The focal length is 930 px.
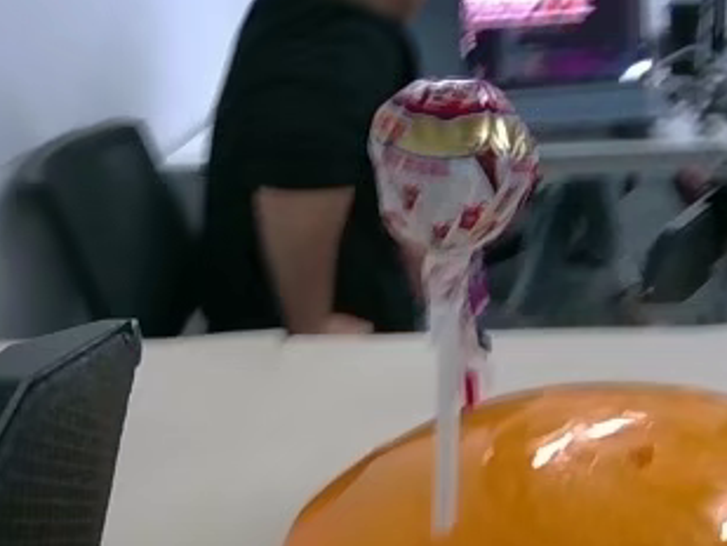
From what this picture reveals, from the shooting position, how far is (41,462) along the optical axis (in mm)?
75

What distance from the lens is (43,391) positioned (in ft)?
0.251

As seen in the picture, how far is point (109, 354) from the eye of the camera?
92 millimetres

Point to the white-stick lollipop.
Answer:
(450, 158)

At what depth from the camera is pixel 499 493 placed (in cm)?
16.8

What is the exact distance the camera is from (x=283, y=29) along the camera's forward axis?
0.982 m

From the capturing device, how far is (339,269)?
93.0 cm

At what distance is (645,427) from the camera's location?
183 mm

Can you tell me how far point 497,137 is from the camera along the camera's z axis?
15.6 cm
